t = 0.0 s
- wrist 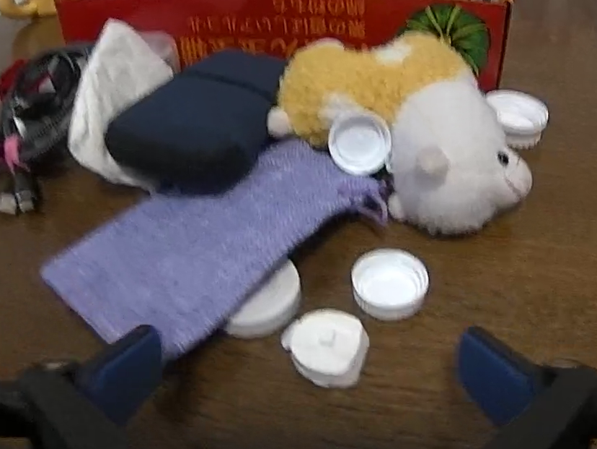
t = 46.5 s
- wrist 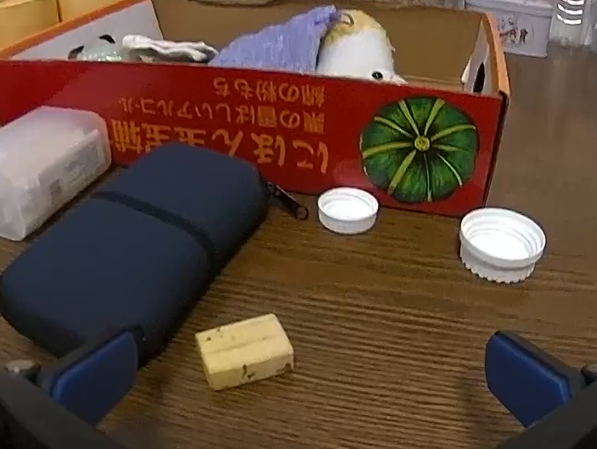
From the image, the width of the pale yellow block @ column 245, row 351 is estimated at 23 mm.
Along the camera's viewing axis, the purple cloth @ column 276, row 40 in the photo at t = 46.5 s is 371 mm out.
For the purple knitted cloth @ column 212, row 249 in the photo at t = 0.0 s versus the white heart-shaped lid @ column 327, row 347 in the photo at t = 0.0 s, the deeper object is the purple knitted cloth.
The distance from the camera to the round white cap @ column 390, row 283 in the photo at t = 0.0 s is 206 mm.
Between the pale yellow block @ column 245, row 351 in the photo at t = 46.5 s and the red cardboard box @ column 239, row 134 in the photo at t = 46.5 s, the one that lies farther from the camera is the red cardboard box.
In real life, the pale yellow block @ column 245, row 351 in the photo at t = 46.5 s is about 32 mm long.
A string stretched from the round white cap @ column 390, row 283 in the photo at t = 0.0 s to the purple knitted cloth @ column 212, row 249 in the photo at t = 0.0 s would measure 74 mm.
